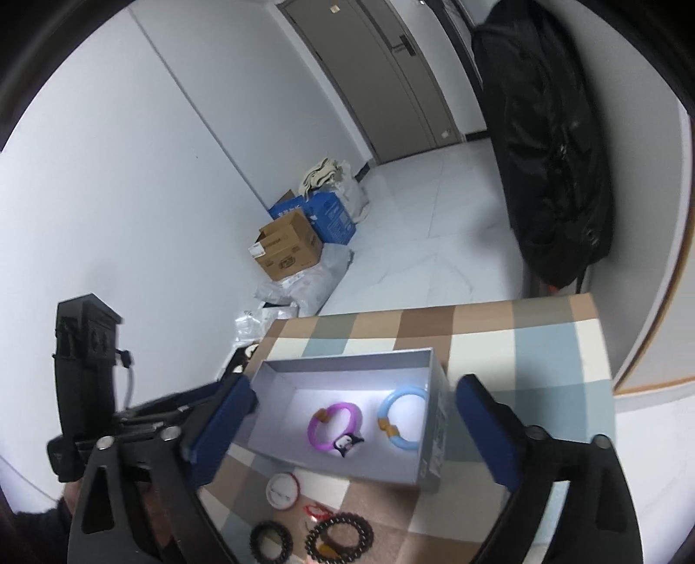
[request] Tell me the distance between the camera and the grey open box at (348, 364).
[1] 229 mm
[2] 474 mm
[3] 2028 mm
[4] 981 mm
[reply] [1]
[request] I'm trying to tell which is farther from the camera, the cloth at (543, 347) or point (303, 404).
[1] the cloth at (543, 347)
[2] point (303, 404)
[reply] [2]
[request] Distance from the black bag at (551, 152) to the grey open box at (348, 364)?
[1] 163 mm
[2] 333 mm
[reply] [2]
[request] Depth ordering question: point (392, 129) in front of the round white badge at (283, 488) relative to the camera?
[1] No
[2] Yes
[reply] [1]
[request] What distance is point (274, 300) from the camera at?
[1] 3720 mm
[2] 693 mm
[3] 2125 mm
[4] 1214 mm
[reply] [4]
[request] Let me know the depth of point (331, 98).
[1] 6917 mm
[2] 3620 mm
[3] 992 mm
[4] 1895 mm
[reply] [4]
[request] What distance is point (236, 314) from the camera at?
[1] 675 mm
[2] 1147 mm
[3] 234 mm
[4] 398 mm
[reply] [2]
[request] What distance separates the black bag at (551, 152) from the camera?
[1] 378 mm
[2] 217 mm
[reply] [2]
